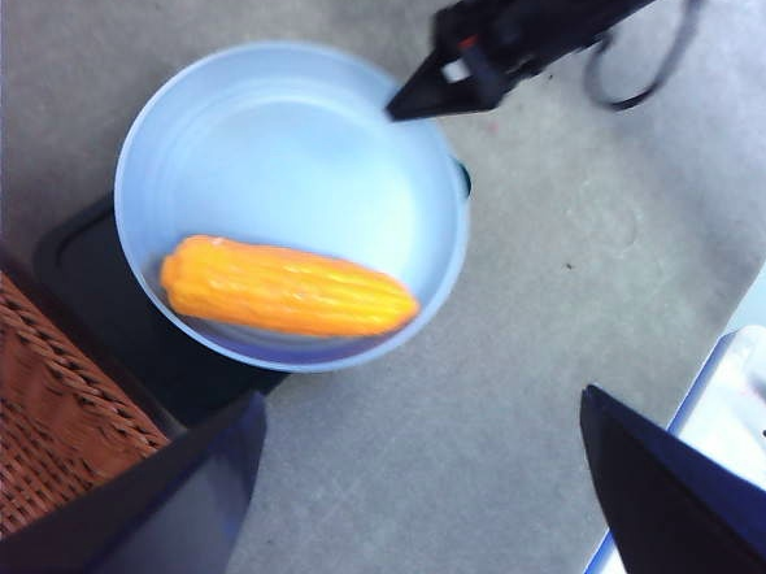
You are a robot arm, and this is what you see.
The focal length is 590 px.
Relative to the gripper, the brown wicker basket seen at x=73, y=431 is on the left.
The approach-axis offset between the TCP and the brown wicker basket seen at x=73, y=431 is 155mm.
